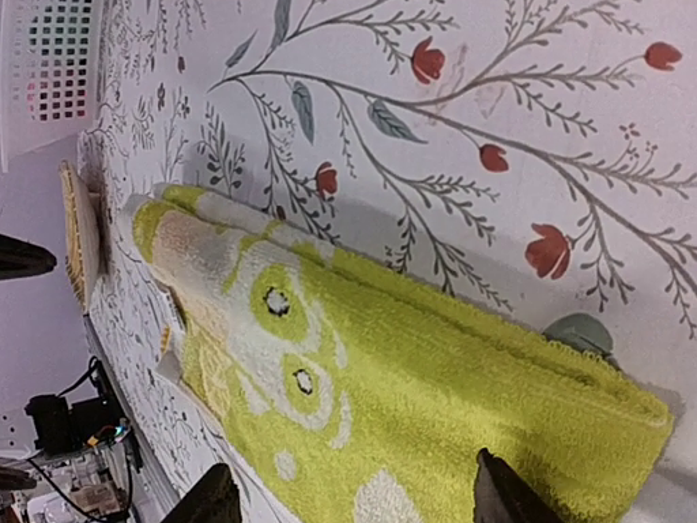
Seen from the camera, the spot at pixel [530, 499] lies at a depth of 72 millimetres.
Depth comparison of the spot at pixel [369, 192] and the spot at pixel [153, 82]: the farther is the spot at pixel [153, 82].
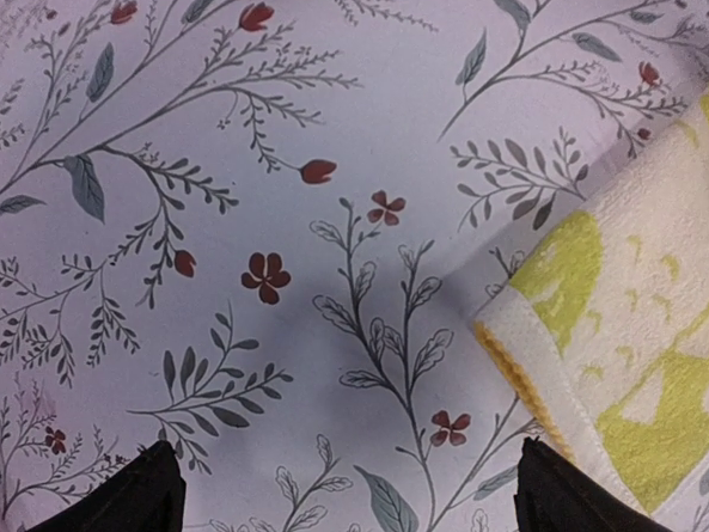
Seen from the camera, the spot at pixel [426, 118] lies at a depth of 133 millimetres.
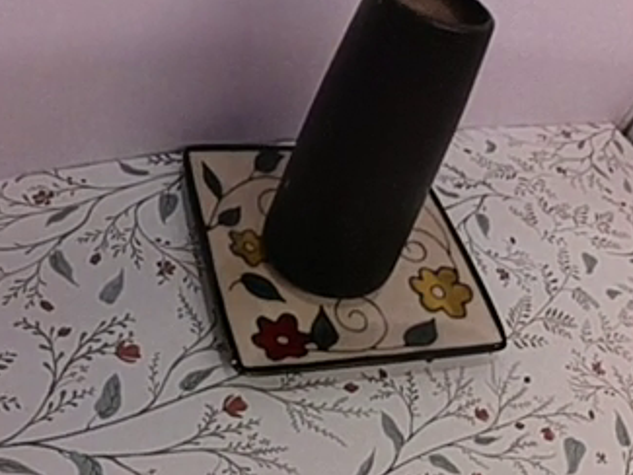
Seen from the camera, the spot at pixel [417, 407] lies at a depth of 430 millimetres.
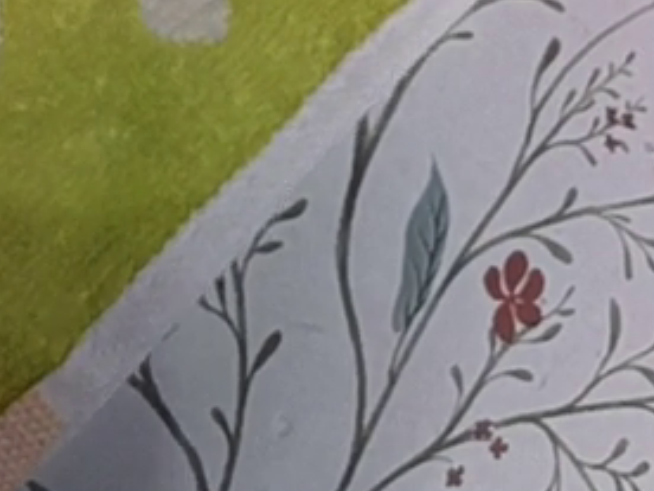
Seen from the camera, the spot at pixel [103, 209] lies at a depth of 94 millimetres.
